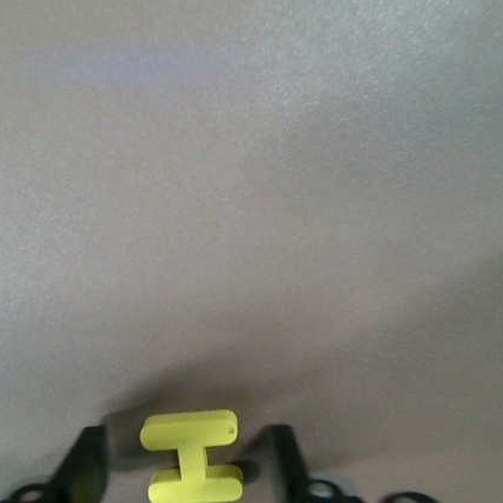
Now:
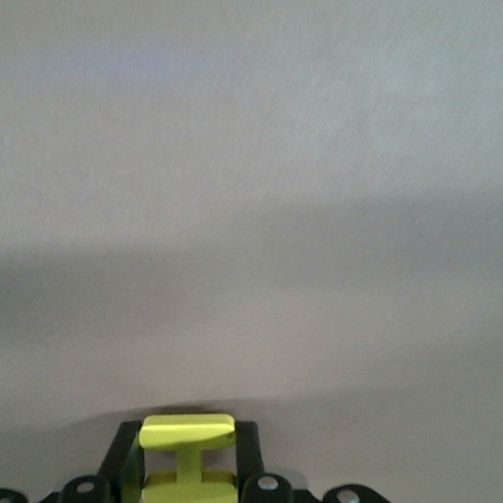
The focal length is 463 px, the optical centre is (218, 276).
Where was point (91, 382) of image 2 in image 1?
[221, 187]
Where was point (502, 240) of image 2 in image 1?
out of view
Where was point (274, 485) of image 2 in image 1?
on the gripper
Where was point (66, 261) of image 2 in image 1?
[143, 59]
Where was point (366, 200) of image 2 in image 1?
out of view
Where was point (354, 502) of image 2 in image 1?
on the gripper
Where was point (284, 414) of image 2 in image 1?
[459, 138]
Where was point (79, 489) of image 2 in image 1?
on the gripper
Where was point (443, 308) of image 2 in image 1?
out of view
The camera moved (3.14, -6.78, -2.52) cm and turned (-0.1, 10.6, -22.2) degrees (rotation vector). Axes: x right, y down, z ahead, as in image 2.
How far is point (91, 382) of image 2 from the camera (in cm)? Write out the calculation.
Same point in image 1: (221, 187)
Lens distortion: small
With the camera's turn undone = (221, 187) rotated by (0.1, -10.6, 22.2) degrees = (171, 177)
Disparity in y = 177 - 382 = -205 px
Pixels from centre = 177 - 276 = -99 px
Depth = (focal length * move down - pixels from centre * move ahead) / disparity = (463 * (-6.78) - (-99) * (-2.52)) / (-205) = (-3139.14 - 249.48) / (-205) = -3388.62 / (-205) = 16.5 cm
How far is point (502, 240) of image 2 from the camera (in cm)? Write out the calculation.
Same point in image 1: out of view, so can't triangulate
Estimated depth ≈ 16.8 cm
